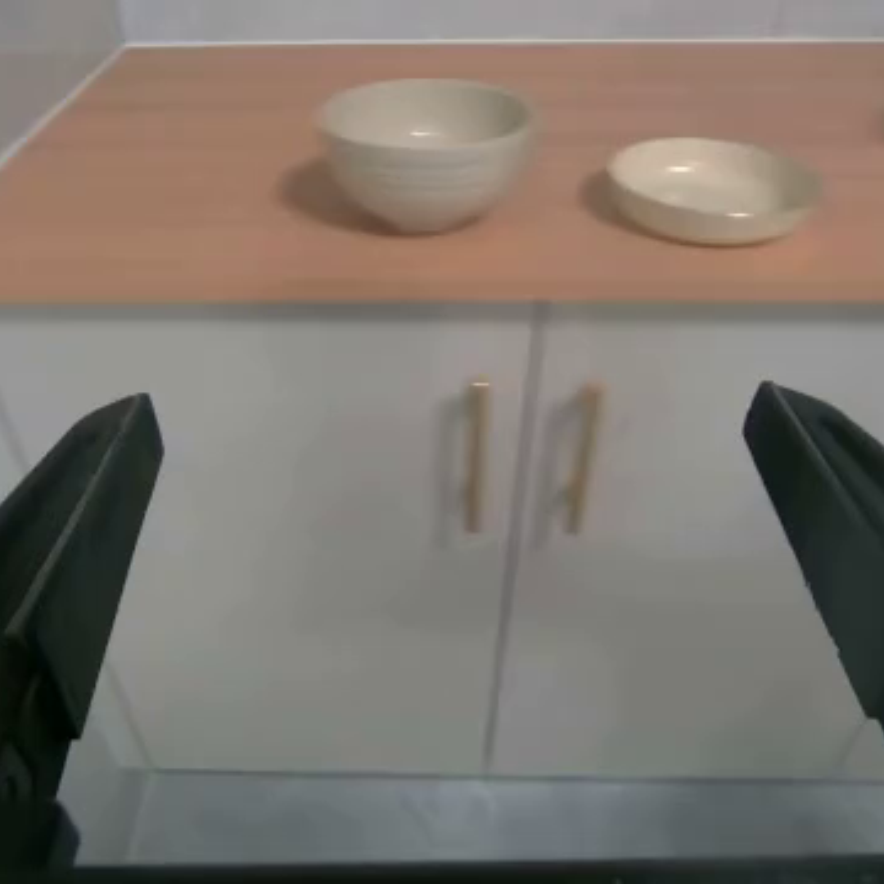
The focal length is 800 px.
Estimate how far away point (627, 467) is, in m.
0.610
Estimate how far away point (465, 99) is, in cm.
57.8
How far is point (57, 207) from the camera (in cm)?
55.7
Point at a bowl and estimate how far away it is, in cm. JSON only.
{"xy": [426, 151], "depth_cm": 46.6}
